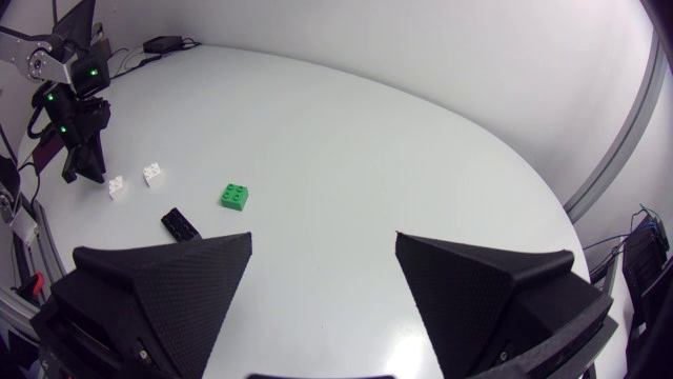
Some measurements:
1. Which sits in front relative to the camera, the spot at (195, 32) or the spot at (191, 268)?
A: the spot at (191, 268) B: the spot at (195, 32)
A
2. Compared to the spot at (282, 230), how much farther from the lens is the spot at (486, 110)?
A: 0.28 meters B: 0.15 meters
A
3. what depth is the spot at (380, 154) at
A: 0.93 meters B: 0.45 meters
B
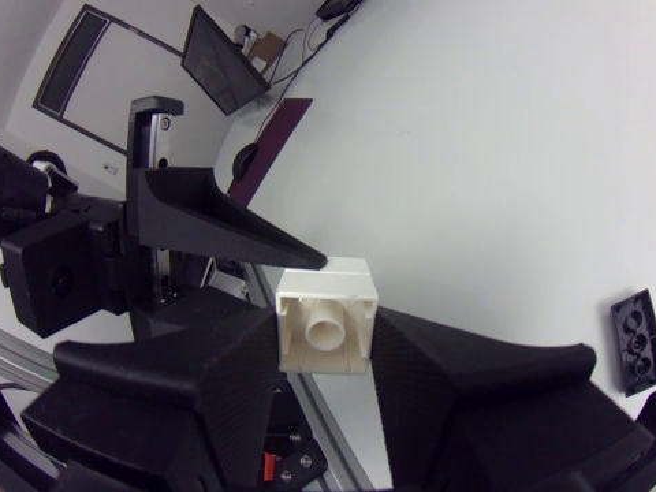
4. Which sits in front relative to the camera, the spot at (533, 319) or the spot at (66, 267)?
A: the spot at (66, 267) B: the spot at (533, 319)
A
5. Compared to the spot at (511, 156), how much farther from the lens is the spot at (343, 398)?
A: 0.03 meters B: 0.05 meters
B
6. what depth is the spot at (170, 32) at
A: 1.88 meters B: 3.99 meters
A
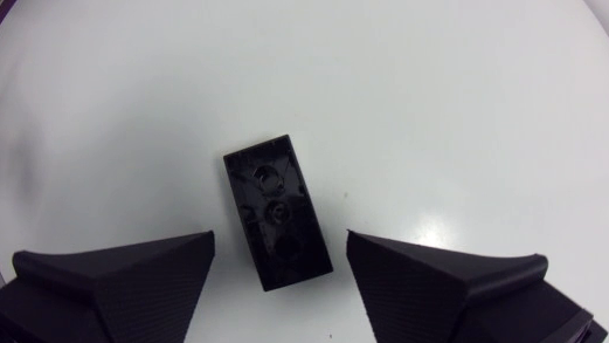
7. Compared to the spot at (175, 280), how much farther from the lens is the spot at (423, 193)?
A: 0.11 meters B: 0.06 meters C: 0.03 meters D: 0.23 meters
B
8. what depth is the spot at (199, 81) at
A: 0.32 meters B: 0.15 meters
B
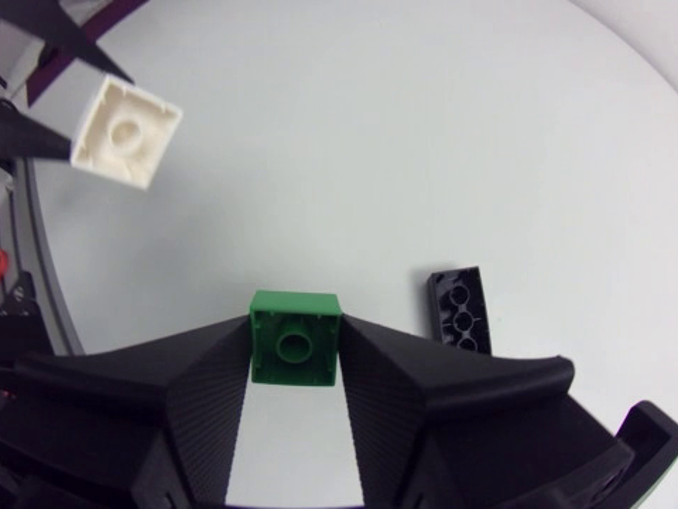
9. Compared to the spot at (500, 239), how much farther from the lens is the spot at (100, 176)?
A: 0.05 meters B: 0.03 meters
A
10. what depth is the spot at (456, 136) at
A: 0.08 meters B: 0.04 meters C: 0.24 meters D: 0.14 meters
C
